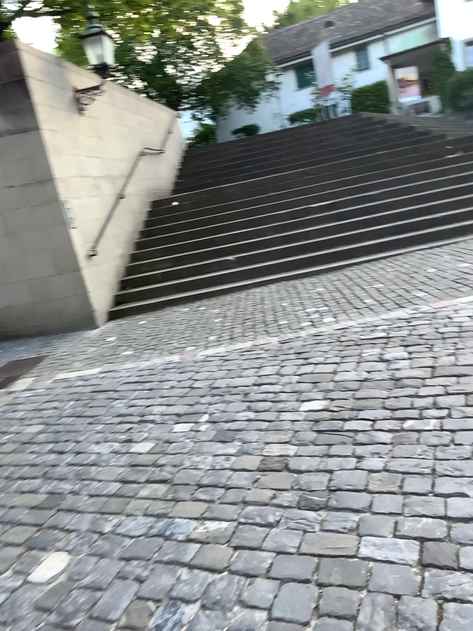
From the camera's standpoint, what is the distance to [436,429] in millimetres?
2504

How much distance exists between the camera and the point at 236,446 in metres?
2.82

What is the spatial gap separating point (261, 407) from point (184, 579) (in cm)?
144

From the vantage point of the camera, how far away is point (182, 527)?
221 cm

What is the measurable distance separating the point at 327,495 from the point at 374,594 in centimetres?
55

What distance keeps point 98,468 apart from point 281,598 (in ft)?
4.88

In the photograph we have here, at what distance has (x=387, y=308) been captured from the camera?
470cm

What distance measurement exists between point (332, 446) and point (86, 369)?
3052 mm

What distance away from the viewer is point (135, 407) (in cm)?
372

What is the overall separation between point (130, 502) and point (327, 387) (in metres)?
1.41

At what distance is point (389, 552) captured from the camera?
180 centimetres

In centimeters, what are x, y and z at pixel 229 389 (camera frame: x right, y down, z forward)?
(-4, 57, 367)

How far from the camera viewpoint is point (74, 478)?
9.37 ft

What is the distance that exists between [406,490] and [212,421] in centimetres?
138

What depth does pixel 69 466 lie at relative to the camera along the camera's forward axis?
119 inches

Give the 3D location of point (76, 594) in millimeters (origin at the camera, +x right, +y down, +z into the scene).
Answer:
(-591, 1060, 1952)

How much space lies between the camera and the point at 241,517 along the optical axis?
7.17 ft

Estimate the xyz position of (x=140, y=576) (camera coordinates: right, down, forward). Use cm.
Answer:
(-36, 101, 197)
